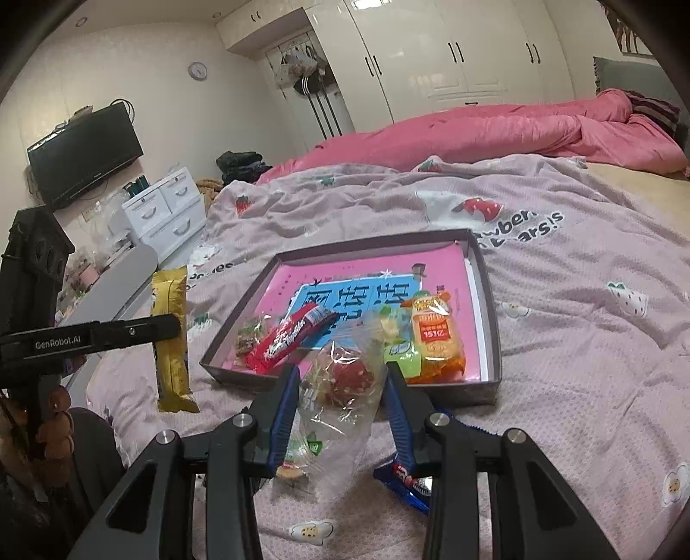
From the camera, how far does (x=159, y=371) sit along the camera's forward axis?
154mm

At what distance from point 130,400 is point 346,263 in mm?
410

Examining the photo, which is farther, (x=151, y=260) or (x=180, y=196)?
(x=180, y=196)

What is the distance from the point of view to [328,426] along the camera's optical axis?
104 millimetres

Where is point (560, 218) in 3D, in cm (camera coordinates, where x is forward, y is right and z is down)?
(26.3, 30.7, -11.6)

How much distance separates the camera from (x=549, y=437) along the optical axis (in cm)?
12.2

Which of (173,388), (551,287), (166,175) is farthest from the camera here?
(166,175)

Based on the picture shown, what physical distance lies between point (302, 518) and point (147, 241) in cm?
149.3

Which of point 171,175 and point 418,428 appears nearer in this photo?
point 418,428

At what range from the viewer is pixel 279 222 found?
0.53 metres

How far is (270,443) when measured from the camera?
0.231 ft

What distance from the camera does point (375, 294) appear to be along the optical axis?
0.31m

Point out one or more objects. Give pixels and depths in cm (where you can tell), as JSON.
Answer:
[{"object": "blue wrapped biscuit", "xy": [405, 478]}, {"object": "shallow grey box", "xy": [484, 275], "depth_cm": 24.1}, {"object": "red sweet", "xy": [345, 379], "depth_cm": 10.5}, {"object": "pink strawberry bedspread", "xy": [581, 344]}, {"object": "television", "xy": [84, 155]}, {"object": "stick", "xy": [172, 340], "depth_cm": 16.4}]

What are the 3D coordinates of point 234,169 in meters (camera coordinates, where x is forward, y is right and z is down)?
(1.866, -0.889, -1.086)

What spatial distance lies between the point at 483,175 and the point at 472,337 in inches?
14.53

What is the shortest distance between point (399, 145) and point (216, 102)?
2320 mm

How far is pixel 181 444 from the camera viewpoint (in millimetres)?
64

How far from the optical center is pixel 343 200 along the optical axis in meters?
0.54
